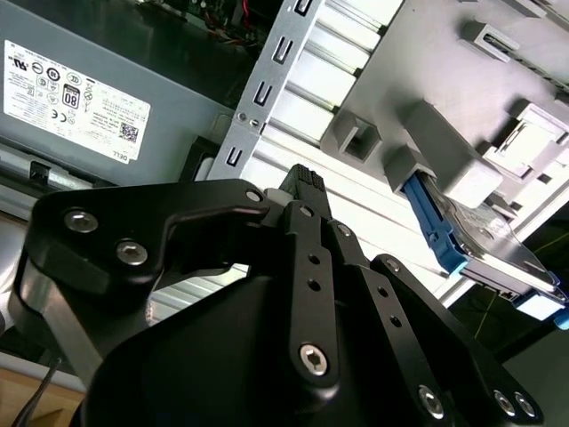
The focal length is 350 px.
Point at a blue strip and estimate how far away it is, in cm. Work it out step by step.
Position in the image: (437, 229)
Edges: (421, 231), (443, 219)
Size in pixels = √((443 - 421)² + (231 - 219)²) = 25 px
True size ≈ 2.0 cm
Distance = focal length × true size / size in pixels = 350 × 2.0 / 25 = 28.0 cm
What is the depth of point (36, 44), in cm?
17.8
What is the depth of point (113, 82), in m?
0.187
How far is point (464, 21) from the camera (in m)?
0.294
